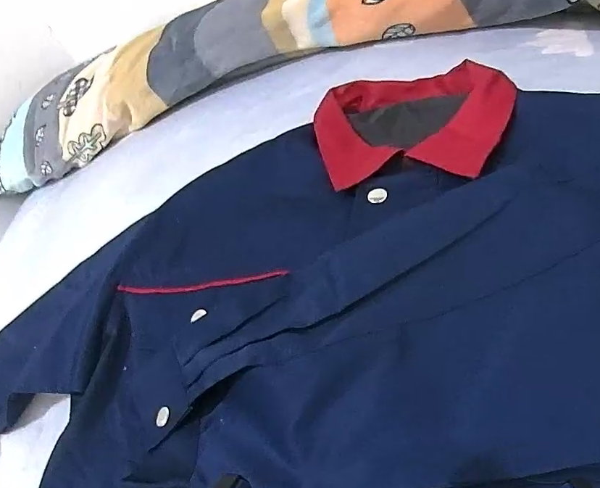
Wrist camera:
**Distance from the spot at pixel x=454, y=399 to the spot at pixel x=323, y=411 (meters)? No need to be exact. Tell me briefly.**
Somewhere around 0.07 m.

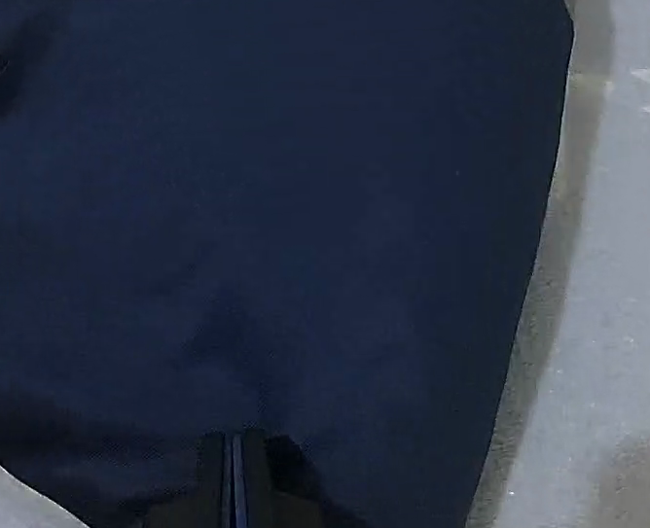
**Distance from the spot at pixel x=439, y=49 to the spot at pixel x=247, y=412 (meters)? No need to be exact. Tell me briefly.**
Somewhere around 0.11 m.

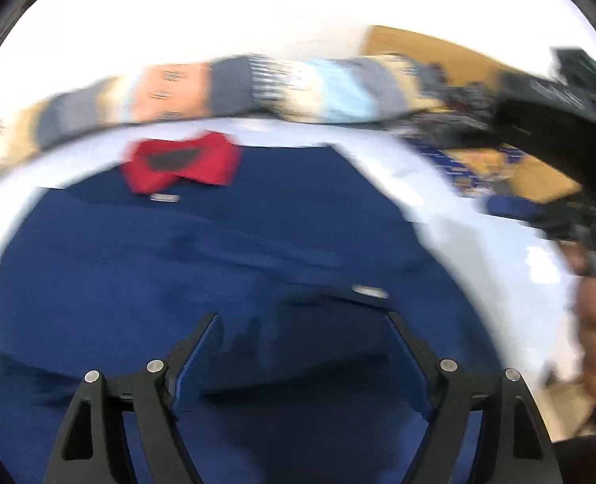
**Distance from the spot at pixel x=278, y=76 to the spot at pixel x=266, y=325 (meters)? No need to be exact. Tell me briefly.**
Somewhere around 0.53 m.

